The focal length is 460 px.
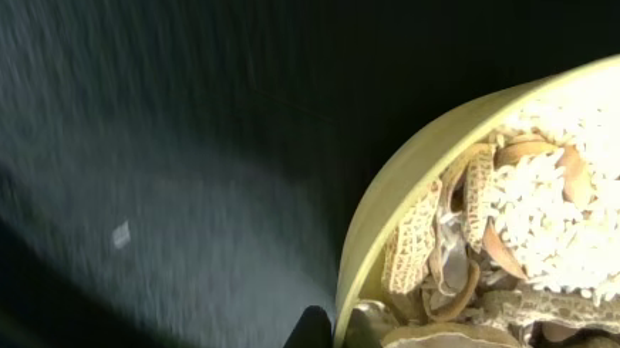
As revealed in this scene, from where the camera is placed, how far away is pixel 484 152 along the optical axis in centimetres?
10.9

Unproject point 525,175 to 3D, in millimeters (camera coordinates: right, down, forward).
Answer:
(53, 0, 111)

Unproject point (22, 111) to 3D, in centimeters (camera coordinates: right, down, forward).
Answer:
(-6.8, -1.5, 11.1)

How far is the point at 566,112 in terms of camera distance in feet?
0.366

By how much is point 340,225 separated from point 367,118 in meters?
0.030

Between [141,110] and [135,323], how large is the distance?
0.058m

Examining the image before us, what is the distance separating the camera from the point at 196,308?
130 millimetres

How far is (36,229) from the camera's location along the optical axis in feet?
0.387

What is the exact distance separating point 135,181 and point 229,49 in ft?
0.134

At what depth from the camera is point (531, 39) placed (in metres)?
0.119

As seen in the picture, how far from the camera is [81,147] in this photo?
11.5 centimetres

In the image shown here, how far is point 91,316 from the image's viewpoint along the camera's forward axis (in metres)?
0.124

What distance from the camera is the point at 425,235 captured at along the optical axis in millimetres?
108

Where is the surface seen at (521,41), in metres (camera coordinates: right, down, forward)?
(0.056, -0.035, 0.119)

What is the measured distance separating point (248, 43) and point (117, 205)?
0.173ft

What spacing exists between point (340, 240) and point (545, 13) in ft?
0.270

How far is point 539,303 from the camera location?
116mm

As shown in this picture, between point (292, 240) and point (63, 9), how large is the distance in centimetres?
7.9
